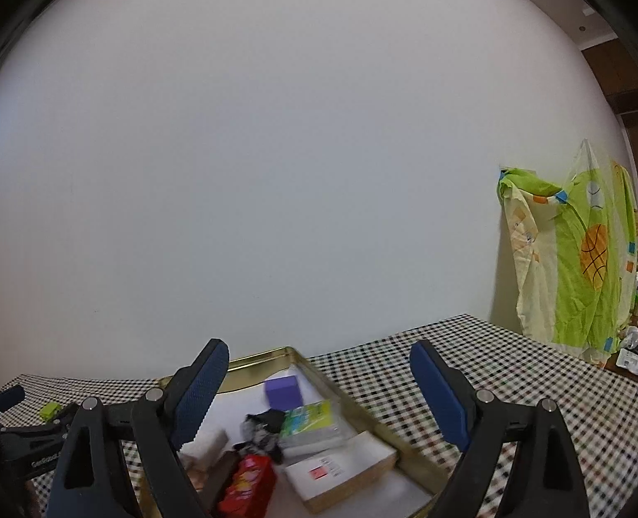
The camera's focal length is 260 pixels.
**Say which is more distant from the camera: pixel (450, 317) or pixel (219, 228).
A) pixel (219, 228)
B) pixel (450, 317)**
B) pixel (450, 317)

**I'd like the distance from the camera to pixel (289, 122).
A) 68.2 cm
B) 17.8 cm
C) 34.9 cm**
C) 34.9 cm

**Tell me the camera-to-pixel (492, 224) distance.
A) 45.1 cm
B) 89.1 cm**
A) 45.1 cm

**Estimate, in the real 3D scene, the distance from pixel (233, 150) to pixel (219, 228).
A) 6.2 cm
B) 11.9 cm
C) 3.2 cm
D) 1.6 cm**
B) 11.9 cm

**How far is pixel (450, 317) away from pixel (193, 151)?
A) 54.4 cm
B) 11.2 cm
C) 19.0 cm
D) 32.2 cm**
A) 54.4 cm

